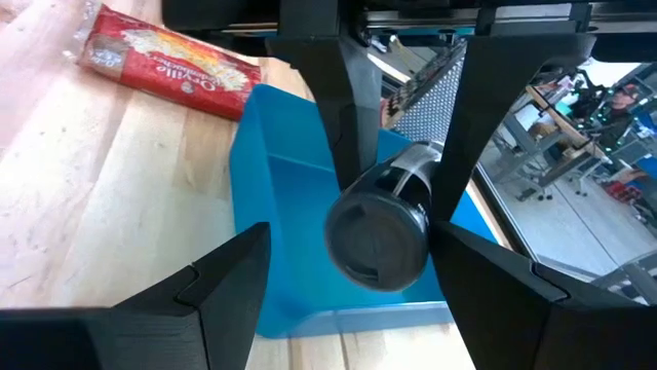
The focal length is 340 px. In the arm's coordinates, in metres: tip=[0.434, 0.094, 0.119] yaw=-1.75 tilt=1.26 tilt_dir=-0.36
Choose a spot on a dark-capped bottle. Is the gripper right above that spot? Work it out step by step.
Dark-capped bottle: pixel (379, 235)
Going straight down, the gripper lands at: (359, 240)
Error right in the picture ≈ 0.001 m
Error up in the picture ≈ -0.004 m
Picture right, in the arm's axes = (cos(yaw), sin(yaw)) = (cos(-1.75), sin(-1.75)) = (-0.178, -0.984)
Picture up, in the arm's axes = (-sin(yaw), cos(yaw)) = (0.984, -0.178)
Move = error right × picture right + error up × picture up = 0.001 × (-0.178, -0.984) + (-0.004) × (0.984, -0.178) = (-0.004, 0.000) m
New position = tip + move = (0.434, 0.094) + (-0.004, 0.000) = (0.430, 0.094) m
Length of the move = √((-0.004)² + 0.000²) = 0.004 m
Lined up (within 0.02 m)? 0.004 < 0.02, so yes
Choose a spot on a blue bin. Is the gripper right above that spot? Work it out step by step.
Blue bin: pixel (269, 185)
Going straight down, the gripper lands at: (359, 240)
Error right in the picture ≈ -0.017 m
Error up in the picture ≈ 0.076 m
Picture right, in the arm's axes = (cos(yaw), sin(yaw)) = (cos(-1.75), sin(-1.75)) = (-0.178, -0.984)
Picture up, in the arm's axes = (-sin(yaw), cos(yaw)) = (0.984, -0.178)
Move = error right × picture right + error up × picture up = -0.017 × (-0.178, -0.984) + 0.076 × (0.984, -0.178) = (0.078, 0.003) m
New position = tip + move = (0.434, 0.094) + (0.078, 0.003) = (0.512, 0.097) m
Length of the move = √(0.078² + 0.003²) = 0.078 m
Lined up (within 0.02 m)? 0.078 ≥ 0.02, so no
